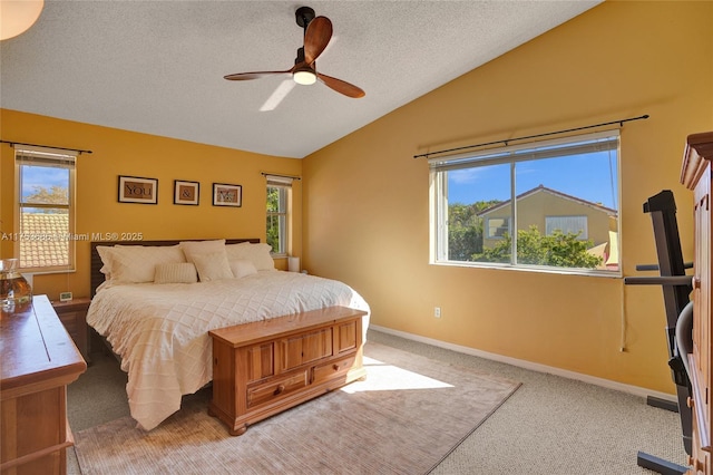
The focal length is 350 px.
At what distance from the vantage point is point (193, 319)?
2.41 meters

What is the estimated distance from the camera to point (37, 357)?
0.87 metres

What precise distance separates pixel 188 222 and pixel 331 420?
3190mm

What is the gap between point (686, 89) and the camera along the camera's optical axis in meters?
2.55

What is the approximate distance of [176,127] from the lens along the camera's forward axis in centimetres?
401

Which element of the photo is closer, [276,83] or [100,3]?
[100,3]

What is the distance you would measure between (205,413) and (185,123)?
302cm

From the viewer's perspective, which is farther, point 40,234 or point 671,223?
point 40,234

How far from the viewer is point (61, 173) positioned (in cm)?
358

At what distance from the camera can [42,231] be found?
345cm

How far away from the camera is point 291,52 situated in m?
2.96

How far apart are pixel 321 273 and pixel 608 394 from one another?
365 cm

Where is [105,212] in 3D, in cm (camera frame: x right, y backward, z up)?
(-271, -382, 27)

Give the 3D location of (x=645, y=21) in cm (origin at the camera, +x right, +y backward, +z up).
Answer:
(221, -270, 165)

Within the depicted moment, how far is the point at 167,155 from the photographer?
4.23 meters

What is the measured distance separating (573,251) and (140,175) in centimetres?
457

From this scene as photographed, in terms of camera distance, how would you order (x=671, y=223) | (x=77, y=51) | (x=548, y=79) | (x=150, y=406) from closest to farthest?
(x=671, y=223)
(x=150, y=406)
(x=77, y=51)
(x=548, y=79)

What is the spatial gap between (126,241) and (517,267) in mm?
4172

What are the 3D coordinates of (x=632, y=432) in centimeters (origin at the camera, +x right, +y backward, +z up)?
(175, -224, -123)

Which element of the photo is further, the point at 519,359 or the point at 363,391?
the point at 519,359

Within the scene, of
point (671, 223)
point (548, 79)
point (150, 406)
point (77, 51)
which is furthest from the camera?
point (548, 79)

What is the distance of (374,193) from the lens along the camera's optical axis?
455 cm

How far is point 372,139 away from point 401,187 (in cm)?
81
